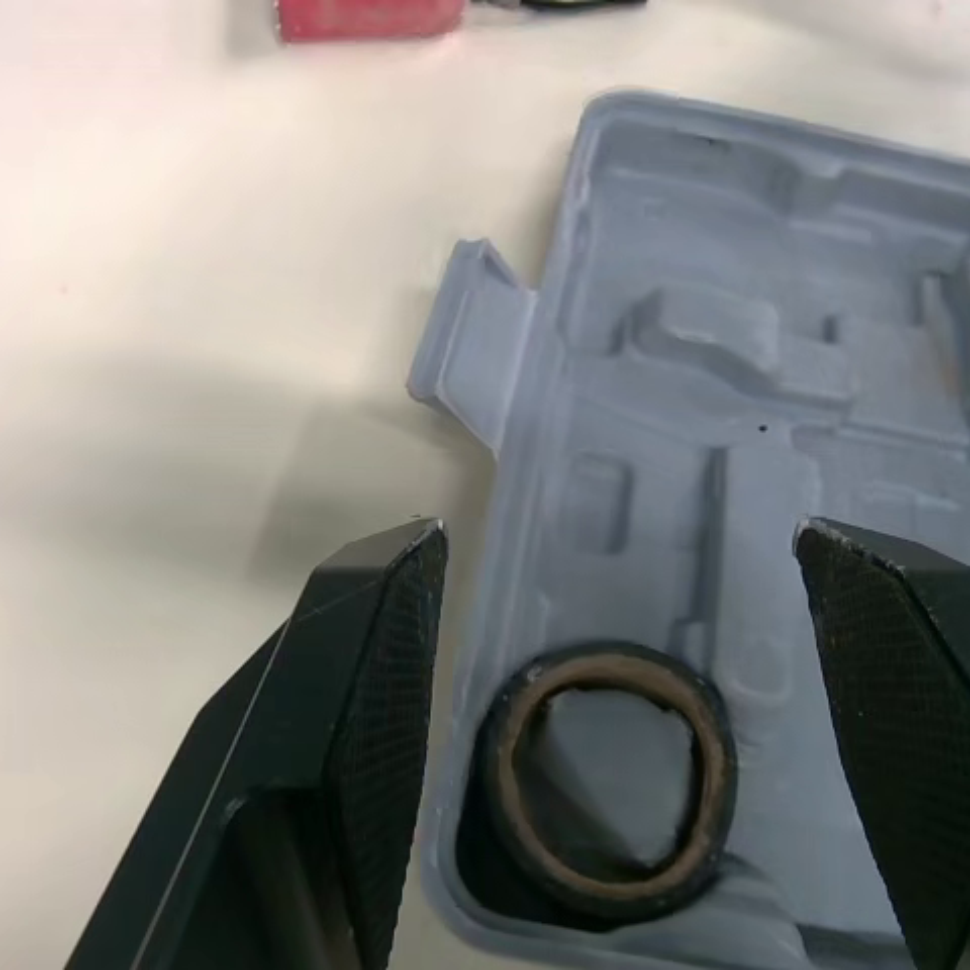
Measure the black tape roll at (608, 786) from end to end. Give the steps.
True span ~ 4.2 cm
Edge pixels: (608, 643), (608, 918)
Span in the image = 918 - 643 = 275 px
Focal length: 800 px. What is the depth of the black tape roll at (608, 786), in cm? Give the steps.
Distance from the camera = focal length * true span / span in the image = 800 * 4.2 / 275 = 12.2 cm
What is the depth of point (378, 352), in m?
0.177
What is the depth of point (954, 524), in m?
0.163
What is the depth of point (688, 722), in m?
0.132
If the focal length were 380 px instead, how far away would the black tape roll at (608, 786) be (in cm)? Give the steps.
Distance from the camera = focal length * true span / span in the image = 380 * 4.2 / 275 = 5.8 cm
